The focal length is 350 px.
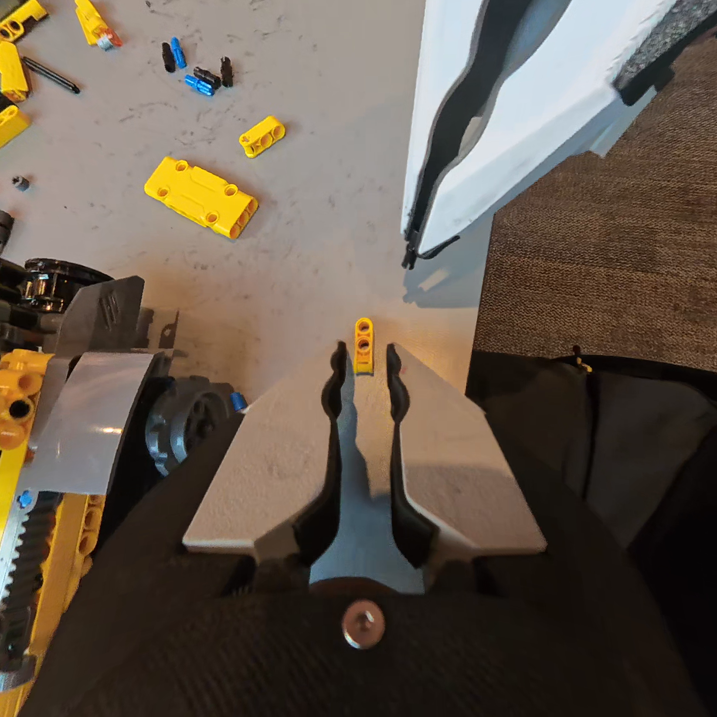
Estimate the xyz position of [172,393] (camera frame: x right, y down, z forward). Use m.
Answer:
(-0.066, 0.013, 0.126)

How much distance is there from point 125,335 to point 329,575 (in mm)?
125

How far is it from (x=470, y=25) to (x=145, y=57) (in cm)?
22.0

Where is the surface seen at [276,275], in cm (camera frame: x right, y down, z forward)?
(-4.0, -3.9, 17.4)

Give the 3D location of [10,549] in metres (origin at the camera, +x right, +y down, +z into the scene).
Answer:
(-0.098, 0.054, 0.098)

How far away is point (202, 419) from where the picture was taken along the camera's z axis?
137mm

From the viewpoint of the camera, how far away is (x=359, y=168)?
0.183m

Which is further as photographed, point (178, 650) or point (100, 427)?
point (100, 427)

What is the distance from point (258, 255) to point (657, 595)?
0.878ft

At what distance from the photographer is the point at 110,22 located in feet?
0.768

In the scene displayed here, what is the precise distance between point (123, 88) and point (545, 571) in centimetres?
30.3

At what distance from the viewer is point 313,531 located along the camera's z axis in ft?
0.225

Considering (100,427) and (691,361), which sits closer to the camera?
(100,427)

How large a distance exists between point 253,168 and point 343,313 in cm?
9.6

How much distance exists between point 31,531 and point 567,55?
184 millimetres

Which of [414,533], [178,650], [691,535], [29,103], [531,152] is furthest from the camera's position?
[29,103]

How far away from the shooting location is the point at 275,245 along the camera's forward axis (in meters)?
0.178

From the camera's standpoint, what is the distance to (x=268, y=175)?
0.189m

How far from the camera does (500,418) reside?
0.846 ft

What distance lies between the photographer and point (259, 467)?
0.256ft

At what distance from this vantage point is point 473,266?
6.33 inches

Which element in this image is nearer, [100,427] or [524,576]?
[524,576]

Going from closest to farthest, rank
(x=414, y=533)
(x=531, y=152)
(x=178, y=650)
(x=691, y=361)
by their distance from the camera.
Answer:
(x=178, y=650) < (x=414, y=533) < (x=531, y=152) < (x=691, y=361)
